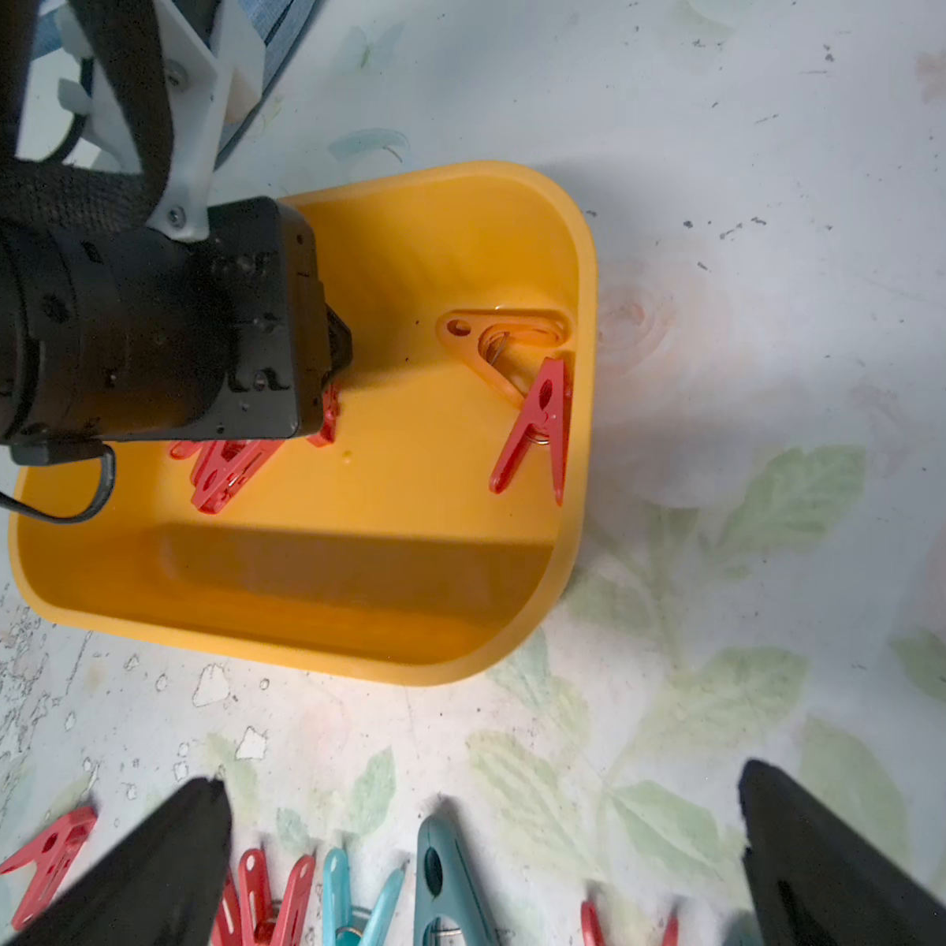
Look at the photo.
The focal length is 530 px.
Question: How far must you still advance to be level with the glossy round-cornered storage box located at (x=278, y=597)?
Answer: 5.5 inches

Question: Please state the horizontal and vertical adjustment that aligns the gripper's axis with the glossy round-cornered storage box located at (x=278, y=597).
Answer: Left by 3.6 inches / down by 2.6 inches

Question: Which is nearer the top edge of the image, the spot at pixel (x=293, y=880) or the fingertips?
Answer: The fingertips

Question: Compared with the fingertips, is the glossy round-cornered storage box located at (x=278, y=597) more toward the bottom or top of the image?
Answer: Top

